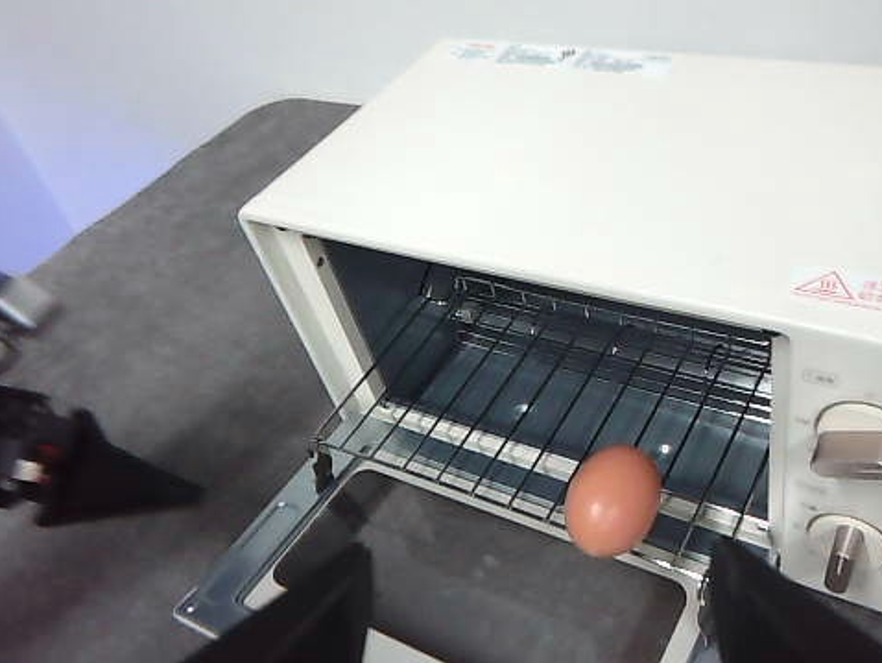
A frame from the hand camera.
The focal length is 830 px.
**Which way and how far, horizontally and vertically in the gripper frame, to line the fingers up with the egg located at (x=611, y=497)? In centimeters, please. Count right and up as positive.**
(+3.5, -13.6)

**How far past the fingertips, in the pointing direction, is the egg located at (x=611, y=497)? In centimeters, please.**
25.3

